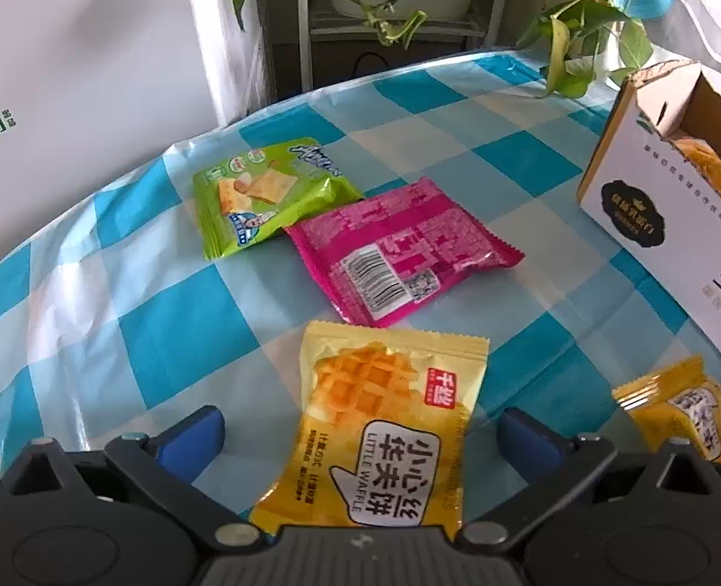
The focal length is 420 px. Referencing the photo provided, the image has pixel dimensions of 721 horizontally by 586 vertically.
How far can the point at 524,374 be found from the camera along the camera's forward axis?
16.2 cm

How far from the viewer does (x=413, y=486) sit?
12.3cm

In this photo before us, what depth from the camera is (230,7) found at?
10.80 inches

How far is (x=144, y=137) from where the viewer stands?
256 millimetres

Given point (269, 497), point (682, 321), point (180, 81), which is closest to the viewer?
point (269, 497)

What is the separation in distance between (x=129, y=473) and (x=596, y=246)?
22.8 centimetres

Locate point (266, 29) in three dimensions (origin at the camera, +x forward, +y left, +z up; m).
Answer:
(0.458, 0.120, 0.340)

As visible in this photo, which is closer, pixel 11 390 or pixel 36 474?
pixel 36 474

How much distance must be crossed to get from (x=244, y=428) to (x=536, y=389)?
4.58 inches

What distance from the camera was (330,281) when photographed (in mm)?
181

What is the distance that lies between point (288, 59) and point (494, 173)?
14.63 inches

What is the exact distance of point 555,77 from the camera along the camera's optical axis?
0.923 ft

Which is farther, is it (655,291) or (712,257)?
(655,291)

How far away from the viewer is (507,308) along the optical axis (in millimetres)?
181

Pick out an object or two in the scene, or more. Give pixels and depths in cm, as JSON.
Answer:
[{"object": "pink packet", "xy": [399, 246], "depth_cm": 18.6}, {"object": "green cracker packet", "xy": [264, 195], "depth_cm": 20.7}, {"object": "yellow Little Waffle packet", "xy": [382, 429], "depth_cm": 13.3}]

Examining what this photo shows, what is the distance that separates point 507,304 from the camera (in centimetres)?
18.2

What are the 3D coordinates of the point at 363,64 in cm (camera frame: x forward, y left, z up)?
(67.7, -0.5, 40.7)

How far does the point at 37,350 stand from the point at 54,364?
17 mm
